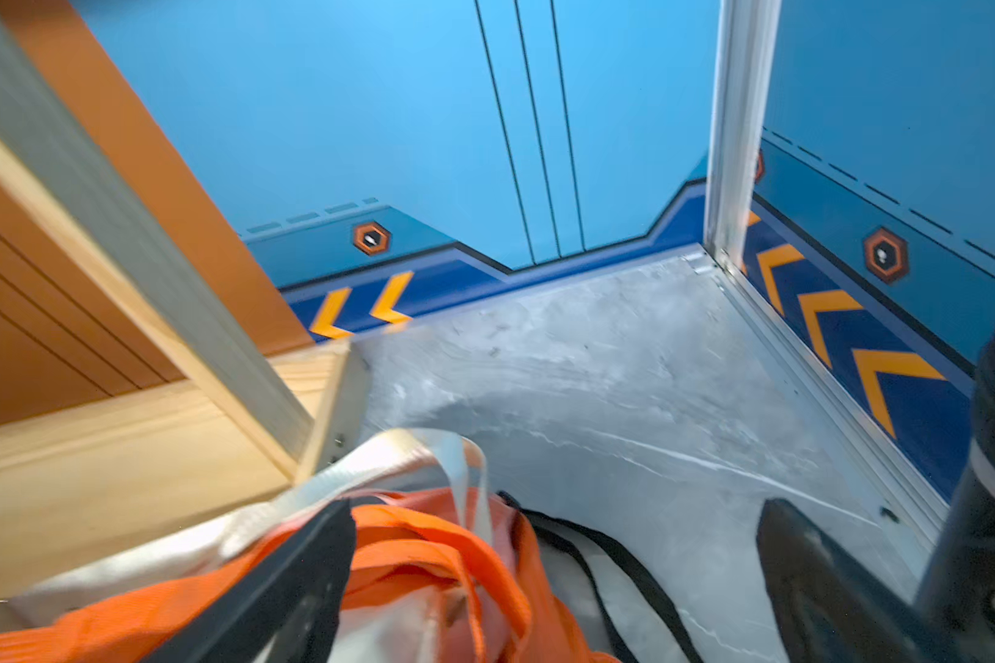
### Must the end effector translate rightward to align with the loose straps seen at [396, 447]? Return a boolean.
False

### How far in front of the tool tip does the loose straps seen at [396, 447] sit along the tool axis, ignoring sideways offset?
The loose straps seen at [396, 447] lies ahead of the gripper tips, along the gripper axis, by 16.6 centimetres.

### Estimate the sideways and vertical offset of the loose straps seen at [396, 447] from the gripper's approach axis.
Aligning the claw with the loose straps seen at [396, 447] in the gripper's own frame takes 12.4 centimetres to the left and 15.4 centimetres down.

